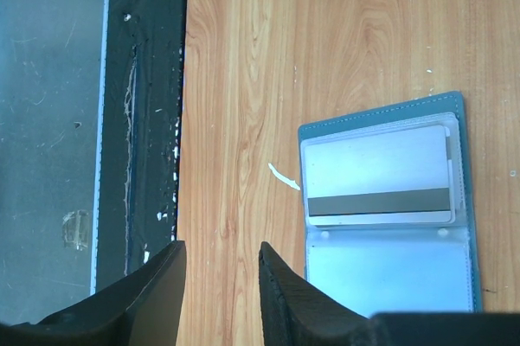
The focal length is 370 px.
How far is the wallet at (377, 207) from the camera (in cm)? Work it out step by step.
Physical size ≈ 9.7 cm
Edges: (305, 214), (472, 200)
Apparent size = √((472 − 305)² + (214 − 200)²) = 168 px
Depth = focal length × physical size ÷ apparent size = 370 × 9.7 ÷ 168 = 21.4 cm
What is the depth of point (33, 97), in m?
0.53
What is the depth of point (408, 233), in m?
0.22
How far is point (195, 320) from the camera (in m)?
0.33
